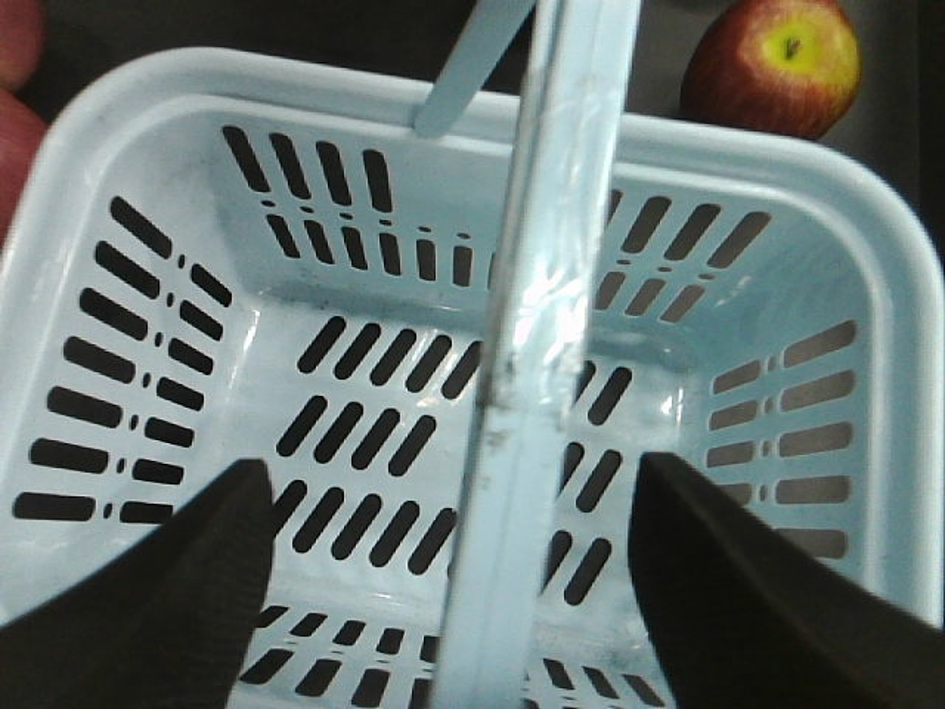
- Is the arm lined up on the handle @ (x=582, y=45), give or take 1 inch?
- no
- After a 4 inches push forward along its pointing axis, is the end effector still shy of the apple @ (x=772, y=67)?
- yes
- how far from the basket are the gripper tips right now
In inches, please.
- It measures 9.3 inches.
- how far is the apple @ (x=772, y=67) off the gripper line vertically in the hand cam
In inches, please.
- Should be 2.2 inches up.
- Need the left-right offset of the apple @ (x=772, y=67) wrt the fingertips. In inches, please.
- Around 5.7 inches right.
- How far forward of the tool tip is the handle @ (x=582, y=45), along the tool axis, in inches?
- The handle @ (x=582, y=45): 0.8 inches.
